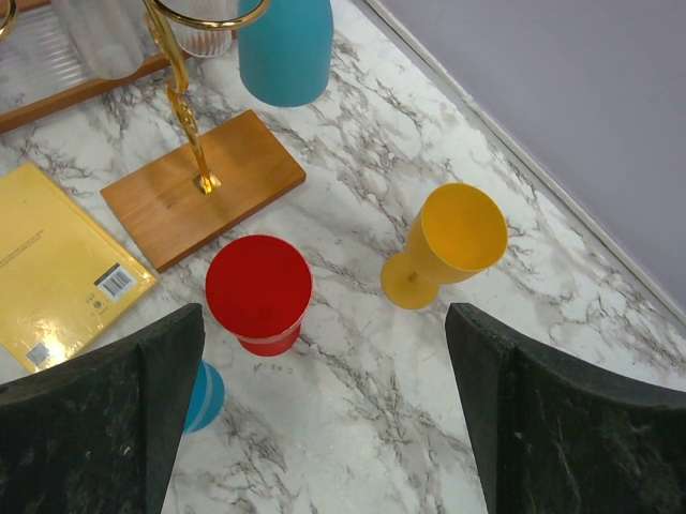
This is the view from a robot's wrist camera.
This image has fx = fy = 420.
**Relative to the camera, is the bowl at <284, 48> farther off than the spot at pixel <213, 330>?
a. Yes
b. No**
b

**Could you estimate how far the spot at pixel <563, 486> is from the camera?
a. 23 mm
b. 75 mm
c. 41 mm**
b

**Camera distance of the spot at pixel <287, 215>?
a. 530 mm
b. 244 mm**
a

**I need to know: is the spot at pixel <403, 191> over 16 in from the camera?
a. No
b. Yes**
b

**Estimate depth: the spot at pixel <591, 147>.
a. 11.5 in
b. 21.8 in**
b

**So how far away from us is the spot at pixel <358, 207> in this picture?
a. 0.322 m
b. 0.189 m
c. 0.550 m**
c

